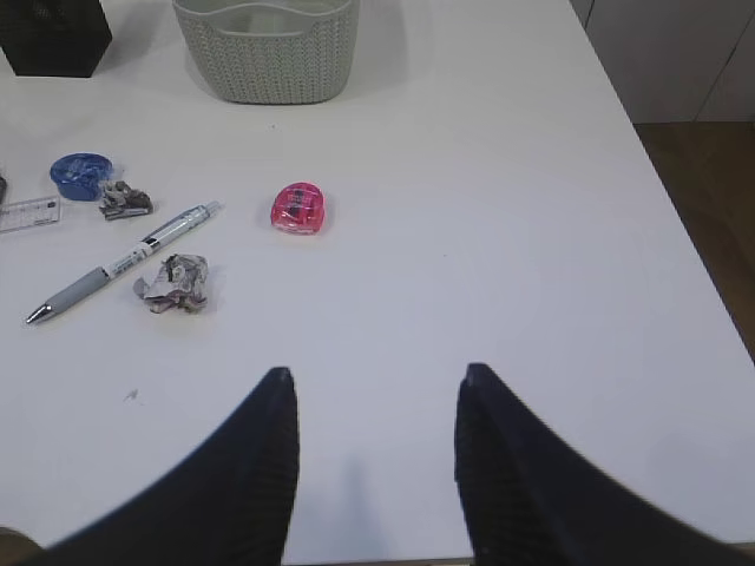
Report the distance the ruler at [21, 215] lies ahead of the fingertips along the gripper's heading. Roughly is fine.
Something like 31 centimetres.
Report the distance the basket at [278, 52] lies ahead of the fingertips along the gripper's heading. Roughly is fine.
Something like 40 centimetres.
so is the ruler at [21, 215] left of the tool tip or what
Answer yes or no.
Yes
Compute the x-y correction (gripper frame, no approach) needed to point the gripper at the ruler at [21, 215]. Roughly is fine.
It's 25 centimetres left and 7 centimetres down in the gripper's frame.
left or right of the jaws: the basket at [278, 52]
I'd say left.
